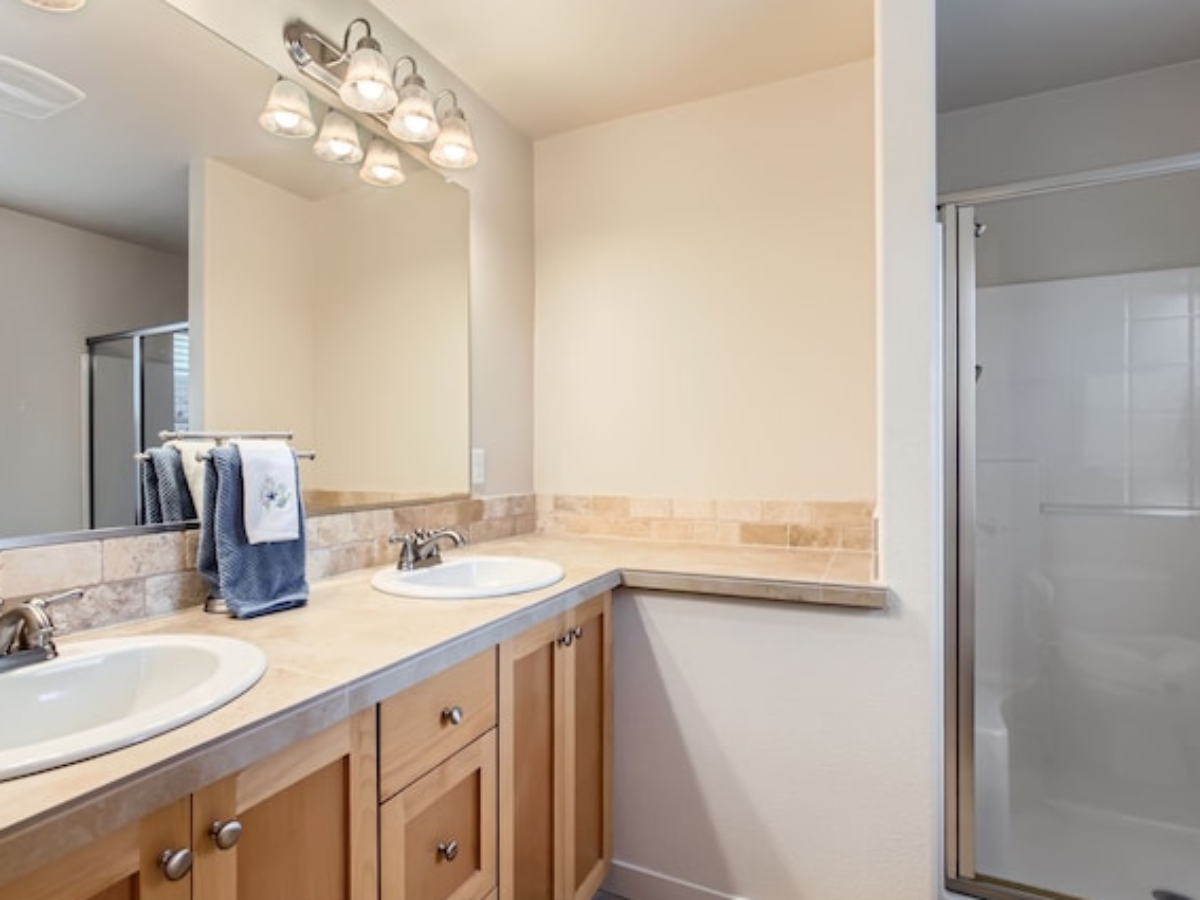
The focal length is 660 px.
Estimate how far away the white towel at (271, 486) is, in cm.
127.7
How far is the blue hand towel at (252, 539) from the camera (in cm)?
122.9
